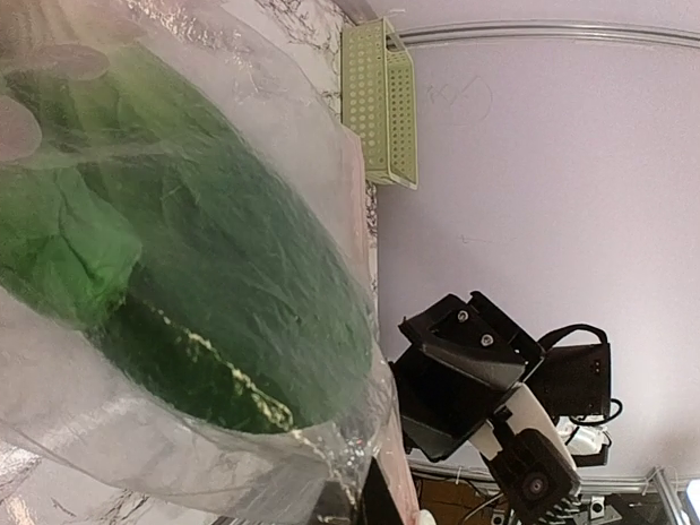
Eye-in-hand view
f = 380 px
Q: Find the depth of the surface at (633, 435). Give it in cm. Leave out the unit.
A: 65
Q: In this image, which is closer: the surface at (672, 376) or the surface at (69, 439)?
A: surface at (69, 439)
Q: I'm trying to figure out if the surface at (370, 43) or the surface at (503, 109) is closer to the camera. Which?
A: surface at (370, 43)
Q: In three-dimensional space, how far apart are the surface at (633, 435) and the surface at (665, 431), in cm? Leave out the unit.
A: 9
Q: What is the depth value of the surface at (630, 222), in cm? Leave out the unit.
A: 63
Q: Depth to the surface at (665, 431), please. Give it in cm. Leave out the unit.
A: 61
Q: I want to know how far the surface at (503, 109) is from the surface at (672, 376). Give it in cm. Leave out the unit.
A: 69
